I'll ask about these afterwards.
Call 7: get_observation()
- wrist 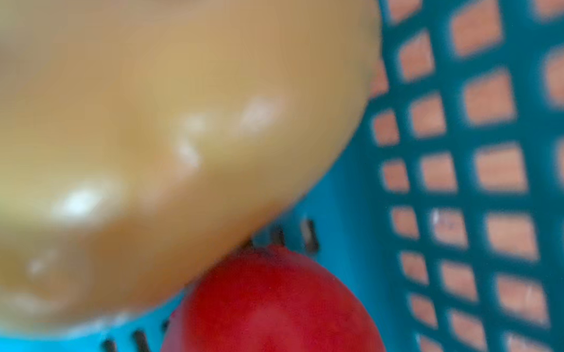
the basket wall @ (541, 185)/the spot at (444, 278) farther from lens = spot at (444, 278)
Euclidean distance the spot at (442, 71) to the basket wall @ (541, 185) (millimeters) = 25
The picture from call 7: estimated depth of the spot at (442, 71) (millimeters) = 68
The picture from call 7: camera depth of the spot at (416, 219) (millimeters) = 85
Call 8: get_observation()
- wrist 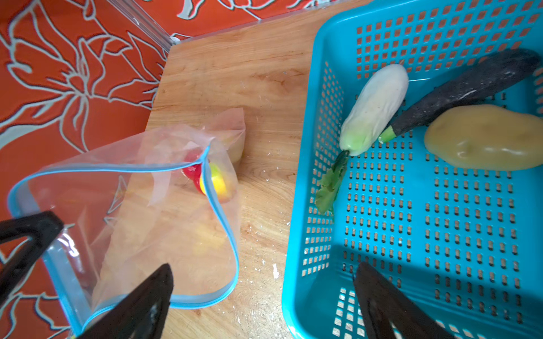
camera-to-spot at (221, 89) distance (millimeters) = 461
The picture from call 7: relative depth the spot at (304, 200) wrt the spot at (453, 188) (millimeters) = 29
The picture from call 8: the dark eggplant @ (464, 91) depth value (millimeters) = 225
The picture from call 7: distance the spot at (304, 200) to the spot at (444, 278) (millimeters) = 39
